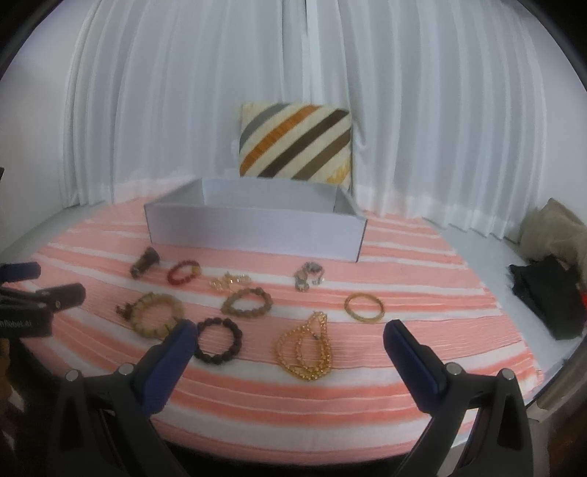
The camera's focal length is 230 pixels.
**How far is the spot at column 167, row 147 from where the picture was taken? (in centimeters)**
69.9 centimeters

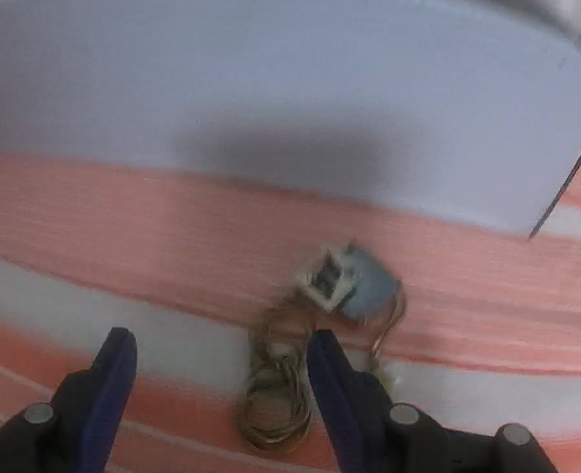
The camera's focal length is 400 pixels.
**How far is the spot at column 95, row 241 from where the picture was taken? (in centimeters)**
15.6 centimeters

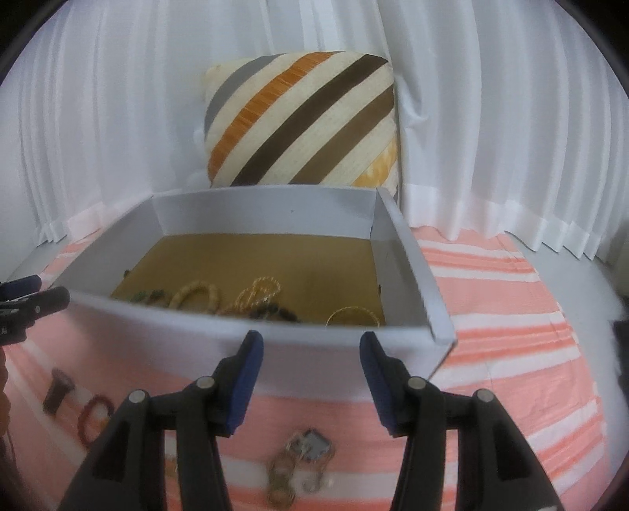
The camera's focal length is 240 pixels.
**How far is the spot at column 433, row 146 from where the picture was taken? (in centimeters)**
38.4 centimeters

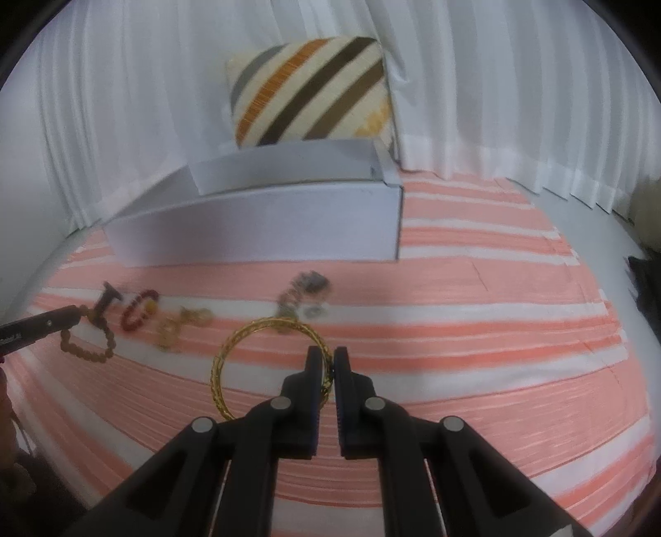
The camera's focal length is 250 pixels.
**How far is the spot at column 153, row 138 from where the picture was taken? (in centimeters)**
52.9 centimeters

